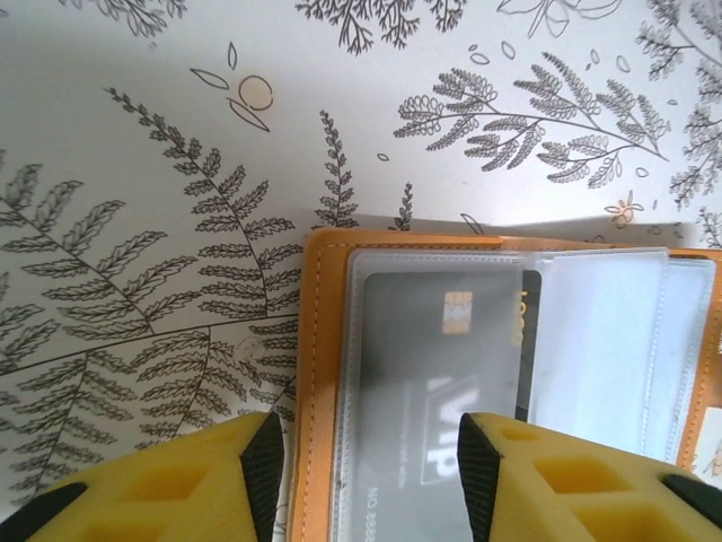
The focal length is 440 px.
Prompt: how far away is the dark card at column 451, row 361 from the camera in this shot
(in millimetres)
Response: 116 mm.

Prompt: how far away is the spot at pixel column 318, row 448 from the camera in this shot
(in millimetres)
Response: 107 mm.

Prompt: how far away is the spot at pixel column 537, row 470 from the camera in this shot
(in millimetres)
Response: 67 mm.

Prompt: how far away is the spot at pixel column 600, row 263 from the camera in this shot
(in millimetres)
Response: 134 mm.

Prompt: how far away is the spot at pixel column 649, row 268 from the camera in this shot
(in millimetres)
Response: 142 mm.

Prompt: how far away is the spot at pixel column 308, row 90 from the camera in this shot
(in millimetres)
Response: 100 mm.

